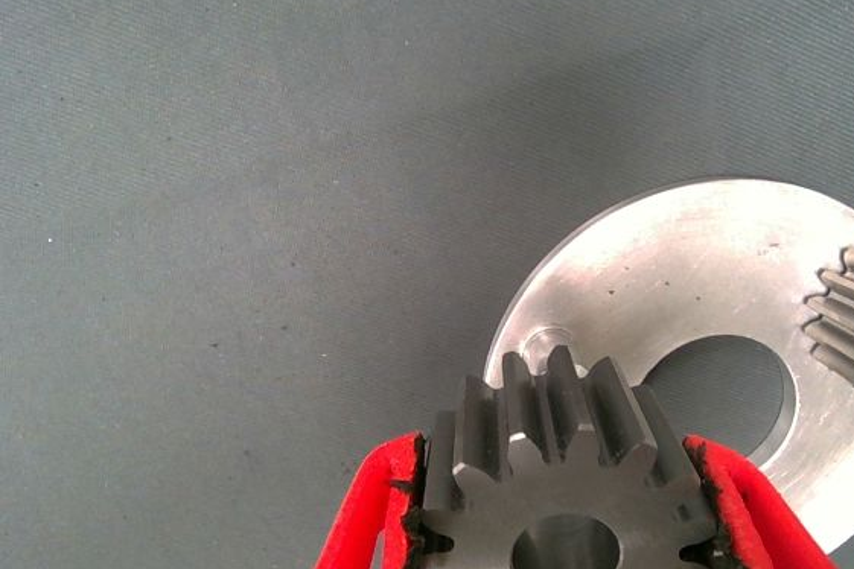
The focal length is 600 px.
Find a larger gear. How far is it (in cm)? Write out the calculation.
Position in the image: (567, 502)
Edge pixels: (423, 505), (707, 505)
Size in pixels = 707 - 423 = 284 px
Physical size ≈ 3.8 cm
Depth = focal length · physical size / size in pixels = 600 · 3.8 / 284 = 8.0 cm
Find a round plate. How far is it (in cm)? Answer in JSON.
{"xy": [681, 265], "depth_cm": 16.5}
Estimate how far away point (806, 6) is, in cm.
15.5
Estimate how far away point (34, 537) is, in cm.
18.2
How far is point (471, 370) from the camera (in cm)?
17.6
